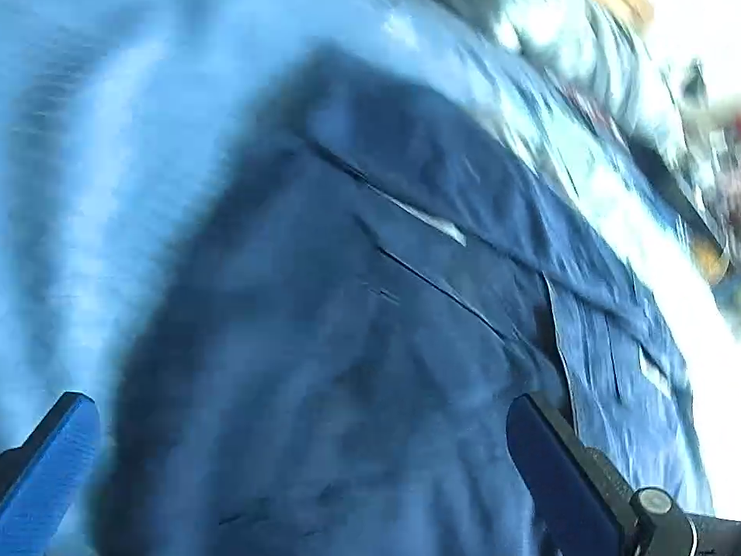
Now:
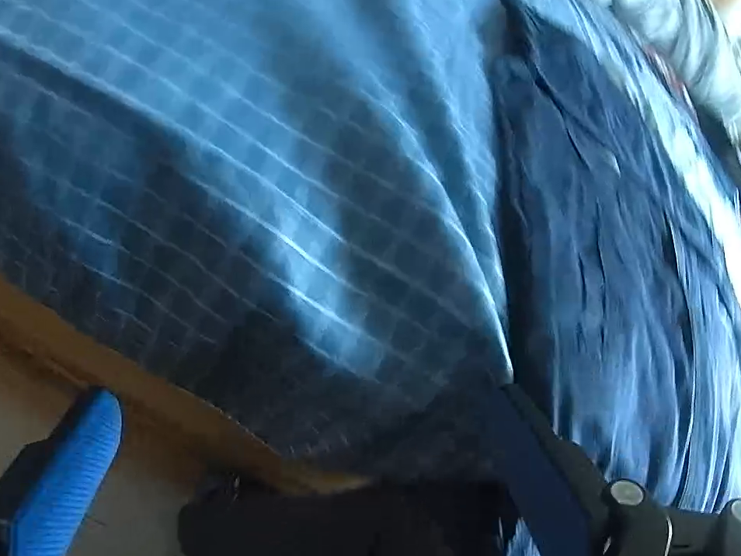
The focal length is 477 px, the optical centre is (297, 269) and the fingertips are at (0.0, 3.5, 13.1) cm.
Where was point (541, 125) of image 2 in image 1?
[302, 211]
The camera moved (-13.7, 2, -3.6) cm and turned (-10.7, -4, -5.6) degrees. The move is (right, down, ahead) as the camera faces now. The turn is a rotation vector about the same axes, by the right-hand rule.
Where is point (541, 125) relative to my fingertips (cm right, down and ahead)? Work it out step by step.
Same point in image 1: (302, 211)
Lens distortion: too large to triangulate
Depth: about 27.4 cm
Right of the camera: about 16.1 cm
Down from the camera: about -9.5 cm
From the fingertips = (right, down, depth) - fingertips = (16.1, -9.5, 27.4) - (0.0, 3.5, 13.1) = (16.1, -13.0, 14.3) cm
Between the fingers? no
